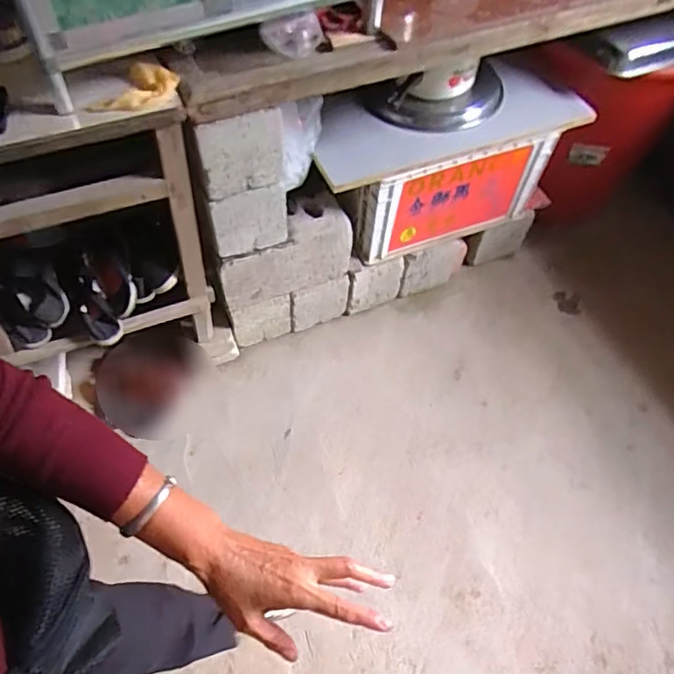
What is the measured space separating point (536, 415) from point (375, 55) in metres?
0.89

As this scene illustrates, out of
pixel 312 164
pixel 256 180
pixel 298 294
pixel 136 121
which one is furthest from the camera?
pixel 298 294

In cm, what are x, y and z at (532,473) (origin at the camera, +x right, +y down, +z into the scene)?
(46.3, 33.3, 133.0)

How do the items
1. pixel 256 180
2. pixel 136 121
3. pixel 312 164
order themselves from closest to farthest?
pixel 136 121 < pixel 256 180 < pixel 312 164

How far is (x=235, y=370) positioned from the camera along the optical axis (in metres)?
1.44

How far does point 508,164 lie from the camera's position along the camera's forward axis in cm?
144.8

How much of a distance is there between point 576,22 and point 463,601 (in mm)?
1186

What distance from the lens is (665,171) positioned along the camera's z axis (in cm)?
190.1

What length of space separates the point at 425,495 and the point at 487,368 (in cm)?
41.3

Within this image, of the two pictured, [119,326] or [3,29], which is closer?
[3,29]

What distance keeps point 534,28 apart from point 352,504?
1.02 m

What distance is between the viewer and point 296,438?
4.432ft

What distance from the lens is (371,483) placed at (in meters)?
1.29

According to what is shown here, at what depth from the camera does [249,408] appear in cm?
138.9

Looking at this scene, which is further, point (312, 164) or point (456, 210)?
point (456, 210)

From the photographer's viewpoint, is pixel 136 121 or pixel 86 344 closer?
pixel 136 121

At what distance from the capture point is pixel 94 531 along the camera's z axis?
3.696 feet

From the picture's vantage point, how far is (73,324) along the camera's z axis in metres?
1.17

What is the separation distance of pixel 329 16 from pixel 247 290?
1.830 ft

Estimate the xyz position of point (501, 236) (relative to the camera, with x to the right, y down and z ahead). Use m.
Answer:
(0.460, -0.269, 1.673)

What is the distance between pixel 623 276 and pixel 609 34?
0.68m

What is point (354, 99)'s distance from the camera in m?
1.32

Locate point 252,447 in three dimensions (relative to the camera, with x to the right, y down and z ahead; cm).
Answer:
(-21.1, 27.9, 132.5)
